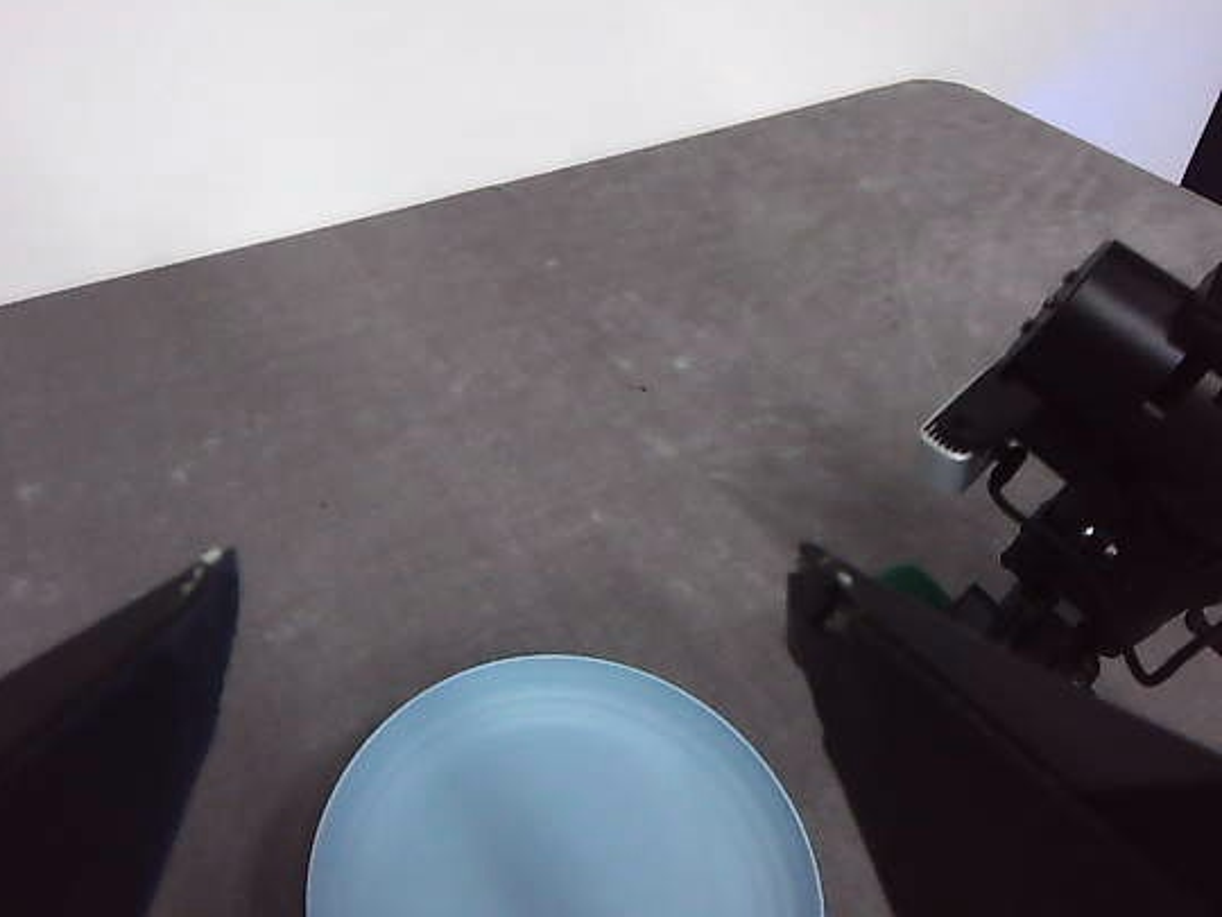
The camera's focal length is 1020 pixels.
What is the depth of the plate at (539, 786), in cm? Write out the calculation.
Actual size ≈ 19.3 cm
Edge pixels: (336, 786), (781, 786)
Size in the image = 781 - 336 = 445 px
Distance = focal length · actual size / size in the image = 1020 · 19.3 / 445 = 44.2 cm
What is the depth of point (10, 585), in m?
0.55
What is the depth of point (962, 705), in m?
0.09
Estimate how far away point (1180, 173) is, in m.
1.46
